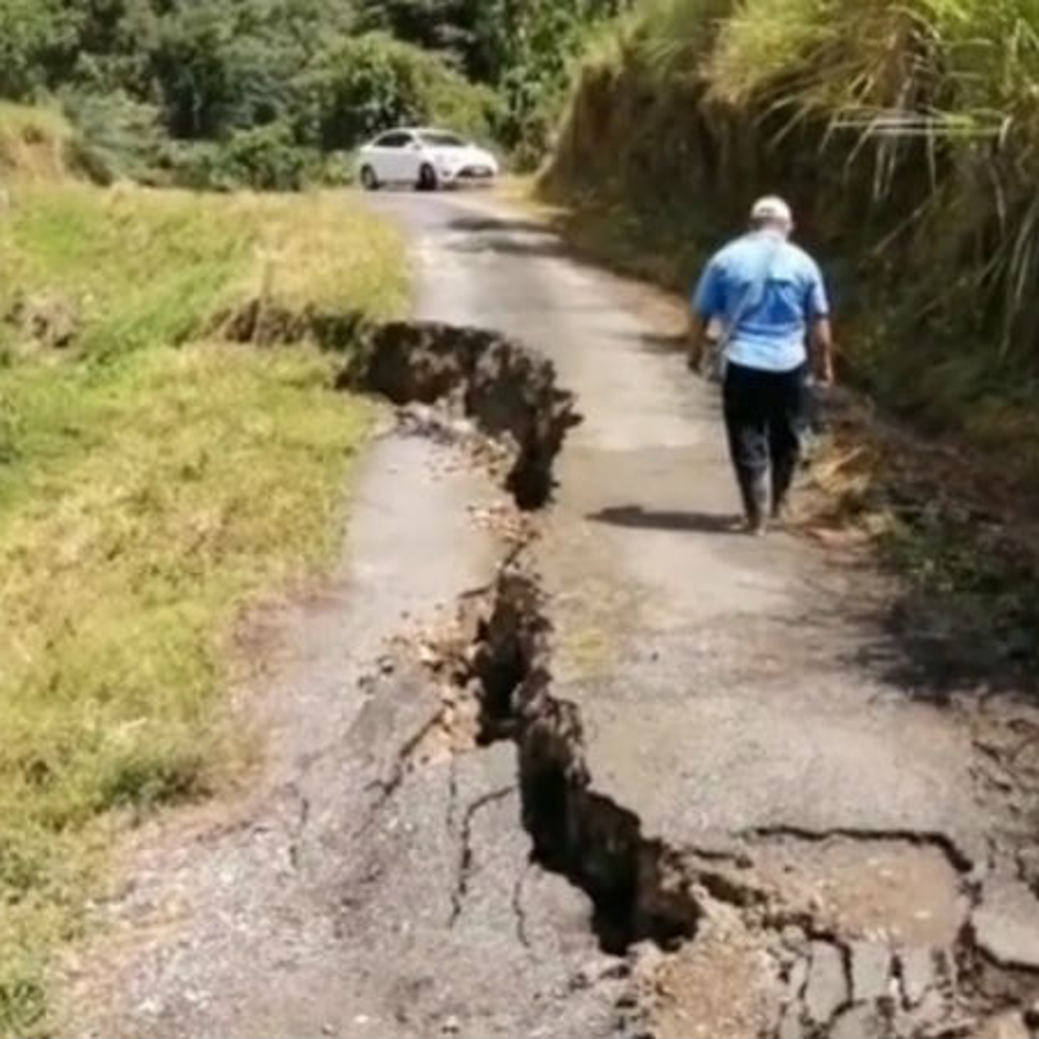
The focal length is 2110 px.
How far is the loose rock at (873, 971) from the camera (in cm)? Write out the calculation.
Endpoints: (870, 941), (870, 1000)
Real span ≈ 15.9 cm
Apparent span = 1000 − 941 = 59 px
Distance = focal length × real span ÷ apparent span = 2110 × 15.9 ÷ 59 = 568.6 cm
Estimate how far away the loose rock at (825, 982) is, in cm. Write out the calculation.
Endpoints: (832, 944), (819, 1023)
Real span ≈ 21.5 cm
Apparent span = √((832 − 819)² + (1023 − 944)²) = 80 px
Distance = focal length × real span ÷ apparent span = 2110 × 21.5 ÷ 80 = 567.1 cm
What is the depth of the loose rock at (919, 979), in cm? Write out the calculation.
Endpoints: (912, 946), (917, 1004)
Real span ≈ 15.5 cm
Apparent span = √((917 − 912)² + (1004 − 946)²) = 58 px
Distance = focal length × real span ÷ apparent span = 2110 × 15.5 ÷ 58 = 563.9 cm
